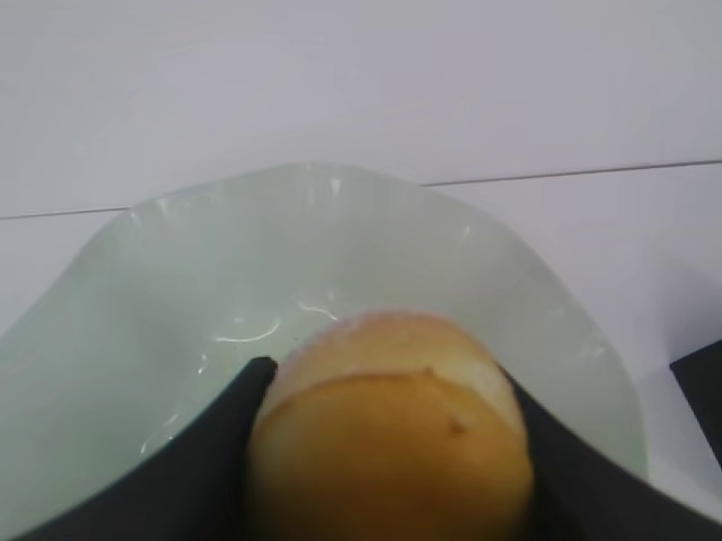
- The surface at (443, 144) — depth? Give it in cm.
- About 30.8 centimeters.
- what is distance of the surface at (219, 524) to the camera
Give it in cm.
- About 7.4 centimeters.
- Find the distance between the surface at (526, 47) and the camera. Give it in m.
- About 0.355 meters.
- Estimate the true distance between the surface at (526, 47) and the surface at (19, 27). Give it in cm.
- About 29.7 centimeters.
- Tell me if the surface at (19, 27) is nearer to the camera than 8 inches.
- No.
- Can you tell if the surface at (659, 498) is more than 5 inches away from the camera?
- No.
